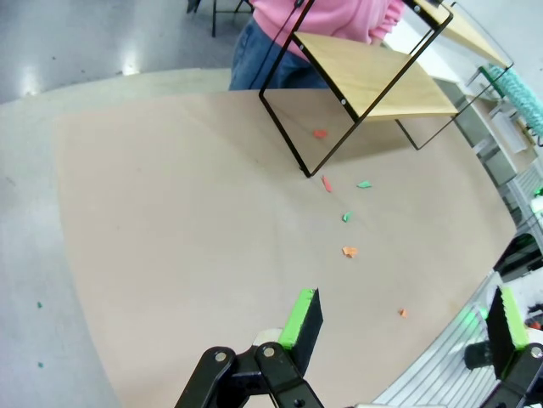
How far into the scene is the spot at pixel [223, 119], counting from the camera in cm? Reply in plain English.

The camera's distance to the spot at pixel [223, 119] comes out to 58.8 cm.

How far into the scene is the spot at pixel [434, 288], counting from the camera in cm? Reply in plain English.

The camera's distance to the spot at pixel [434, 288] comes out to 62.8 cm.

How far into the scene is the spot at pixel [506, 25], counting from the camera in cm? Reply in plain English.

The camera's distance to the spot at pixel [506, 25] comes out to 164.0 cm.

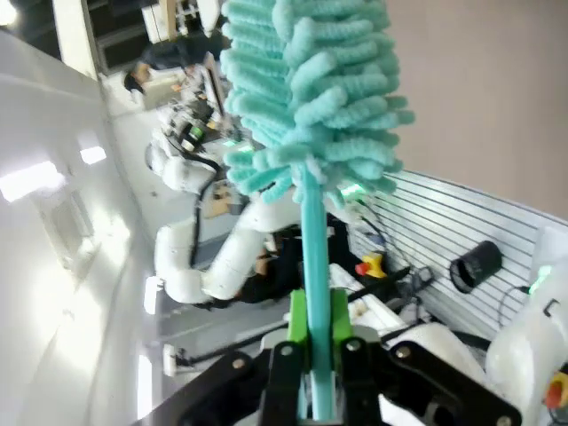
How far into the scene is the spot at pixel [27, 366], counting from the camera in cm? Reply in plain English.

The camera's distance to the spot at pixel [27, 366] comes out to 135.4 cm.

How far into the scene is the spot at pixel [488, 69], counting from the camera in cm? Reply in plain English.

The camera's distance to the spot at pixel [488, 69] comes out to 31.4 cm.

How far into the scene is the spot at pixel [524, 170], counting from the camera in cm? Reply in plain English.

The camera's distance to the spot at pixel [524, 170] comes out to 32.0 cm.

